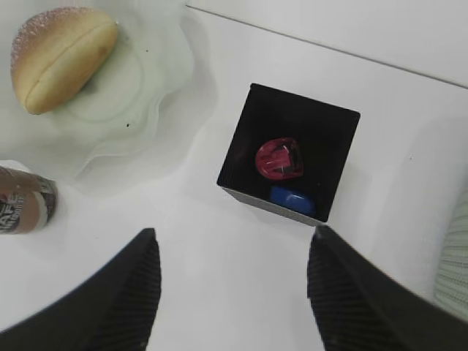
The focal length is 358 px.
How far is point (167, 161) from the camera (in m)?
0.353
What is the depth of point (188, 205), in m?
0.341
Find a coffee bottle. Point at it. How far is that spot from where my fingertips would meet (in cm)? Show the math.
Where the fingertips would meet: at (232, 236), depth ≈ 12.1 cm
Coffee bottle: at (22, 208), depth ≈ 30.8 cm
Ahead = object depth - fingertip depth = 30.8 - 12.1 = 18.7 cm
Right of the fingertips ≈ -18.0 cm
Down from the fingertips ≈ 1.5 cm
Total distance = √(ahead² + right² + down²) = √(18.7² + (-18.0)² + 1.5²) = 26.0 cm
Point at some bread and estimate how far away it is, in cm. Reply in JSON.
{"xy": [62, 55], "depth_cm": 32.6}
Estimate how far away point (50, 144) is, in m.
0.355
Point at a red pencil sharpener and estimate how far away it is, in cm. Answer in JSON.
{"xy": [278, 158], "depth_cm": 29.6}
